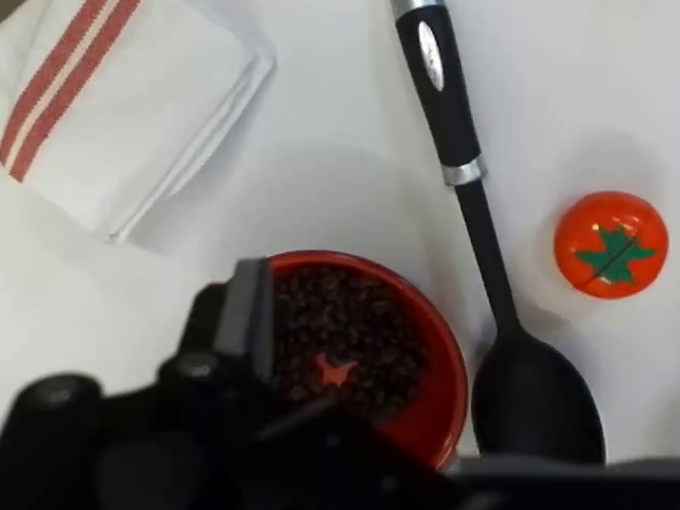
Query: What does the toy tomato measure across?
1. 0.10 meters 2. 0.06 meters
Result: 2
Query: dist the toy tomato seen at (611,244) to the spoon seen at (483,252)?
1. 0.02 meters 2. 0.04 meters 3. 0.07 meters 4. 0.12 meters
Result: 3
